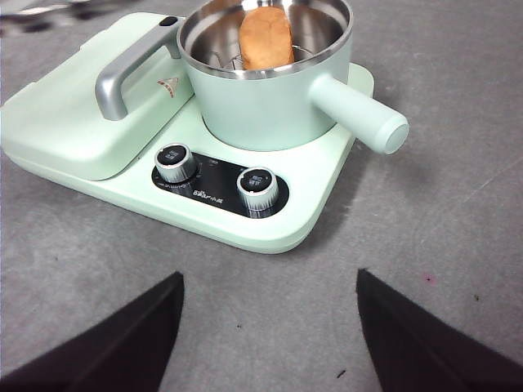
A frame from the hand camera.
Operator: Should a planner that only sees the left half of the picture be able to grasp the chrome handle?
a. no
b. yes
Robot: b
Operator: A person stands across from the camera looking straight at it. To that person, is the potatoes on the left or right side of the chrome handle?
a. right
b. left
Robot: b
